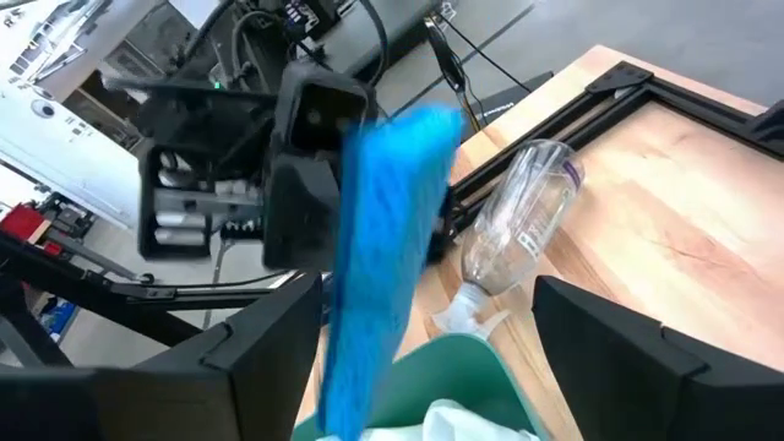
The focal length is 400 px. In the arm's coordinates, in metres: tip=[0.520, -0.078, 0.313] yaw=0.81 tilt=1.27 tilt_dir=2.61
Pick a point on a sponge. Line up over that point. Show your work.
Sponge: pixel (380, 263)
Where the gripper would land: (429, 288)
Gap right in the image ≈ -0.006 m
Gap up in the image ≈ 0.002 m
Image right, in the arm's axes = (cos(yaw), sin(yaw)) = (cos(0.81), sin(0.81)) = (0.689, 0.724)
Image up, in the arm's axes = (-sin(yaw), cos(yaw)) = (-0.724, 0.689)
Move = gap right × image right + gap up × image up = -0.006 × (0.689, 0.724) + 0.002 × (-0.724, 0.689) = (-0.006, -0.003) m
Target = tip + move = (0.520, -0.078) + (-0.006, -0.003) = (0.514, -0.081) m
Distance to move = √((-0.006)² + (-0.003)²) = 0.007 m
Lined up before the move (within 0.02 m)? 0.007 < 0.02, so yes
